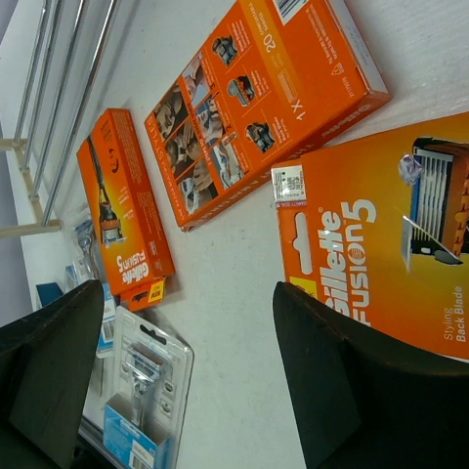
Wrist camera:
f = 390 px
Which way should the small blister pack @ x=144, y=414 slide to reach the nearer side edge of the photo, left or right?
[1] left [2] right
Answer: [1] left
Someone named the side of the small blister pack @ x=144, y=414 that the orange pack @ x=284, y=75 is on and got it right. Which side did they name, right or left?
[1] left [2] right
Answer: [2] right
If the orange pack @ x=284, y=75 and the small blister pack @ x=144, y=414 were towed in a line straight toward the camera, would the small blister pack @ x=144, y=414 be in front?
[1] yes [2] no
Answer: [2] no
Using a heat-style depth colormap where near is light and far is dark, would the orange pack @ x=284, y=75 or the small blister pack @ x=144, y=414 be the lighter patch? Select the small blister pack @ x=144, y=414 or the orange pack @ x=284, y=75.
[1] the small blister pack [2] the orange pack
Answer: [2] the orange pack
